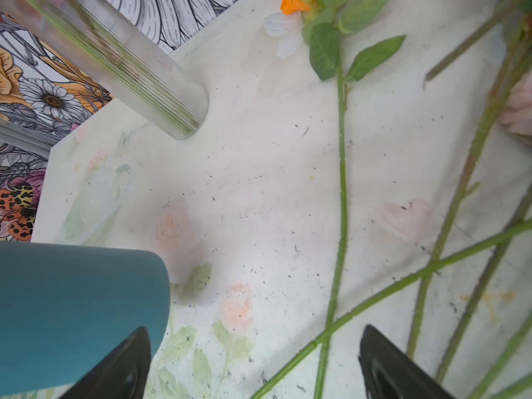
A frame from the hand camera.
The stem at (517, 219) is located 0.184 m from the end effector's fingertips.
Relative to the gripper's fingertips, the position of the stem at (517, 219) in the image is higher.
